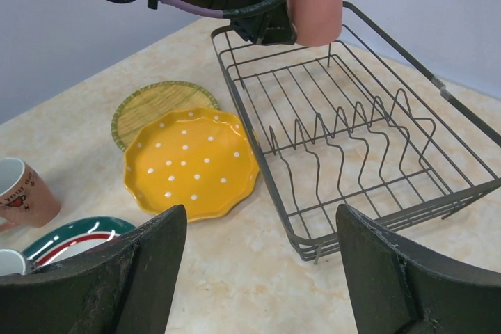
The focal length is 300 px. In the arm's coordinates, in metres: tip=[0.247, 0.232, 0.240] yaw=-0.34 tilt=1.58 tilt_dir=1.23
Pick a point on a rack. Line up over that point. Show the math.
Rack: at (356, 144)
Going straight down, the gripper lands at: (278, 326)
Gap right in the image: about 0.130 m
Gap up in the image: about 0.254 m
Image right, in the arm's axes = (cos(yaw), sin(yaw)) = (cos(-0.34), sin(-0.34)) = (0.943, -0.333)
Image up, in the arm's axes = (-sin(yaw), cos(yaw)) = (0.333, 0.943)
Move = gap right * image right + gap up * image up = 0.130 * (0.943, -0.333) + 0.254 * (0.333, 0.943) = (0.207, 0.196) m
Goal = tip + move = (0.247, 0.232) + (0.207, 0.196) = (0.454, 0.428) m
Distance to move = sqrt(0.207^2 + 0.196^2) = 0.285 m
Lined up already (within 0.02 m)? 0.285 >= 0.02, so no
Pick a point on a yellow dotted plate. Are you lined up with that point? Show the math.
Yellow dotted plate: at (192, 168)
Going straight down, the gripper lands at: (278, 326)
Gap right in the image: about -0.118 m
Gap up in the image: about 0.204 m
Image right, in the arm's axes = (cos(yaw), sin(yaw)) = (cos(-0.34), sin(-0.34)) = (0.943, -0.333)
Image up, in the arm's axes = (-sin(yaw), cos(yaw)) = (0.333, 0.943)
Move = gap right * image right + gap up * image up = -0.118 * (0.943, -0.333) + 0.204 * (0.333, 0.943) = (-0.043, 0.232) m
Goal = tip + move = (0.247, 0.232) + (-0.043, 0.232) = (0.204, 0.464) m
Distance to move = sqrt((-0.043)^2 + 0.232^2) = 0.236 m
Lined up (within 0.02 m)? 0.236 >= 0.02, so no
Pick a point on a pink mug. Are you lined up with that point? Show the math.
Pink mug: at (14, 196)
Going straight down, the gripper lands at: (278, 326)
Gap right in the image: about -0.315 m
Gap up in the image: about 0.131 m
Image right, in the arm's axes = (cos(yaw), sin(yaw)) = (cos(-0.34), sin(-0.34)) = (0.943, -0.333)
Image up, in the arm's axes = (-sin(yaw), cos(yaw)) = (0.333, 0.943)
Move = gap right * image right + gap up * image up = -0.315 * (0.943, -0.333) + 0.131 * (0.333, 0.943) = (-0.253, 0.228) m
Goal = tip + move = (0.247, 0.232) + (-0.253, 0.228) = (-0.006, 0.460) m
Distance to move = sqrt((-0.253)^2 + 0.228^2) = 0.341 m
Lined up (within 0.02 m)? 0.341 >= 0.02, so no
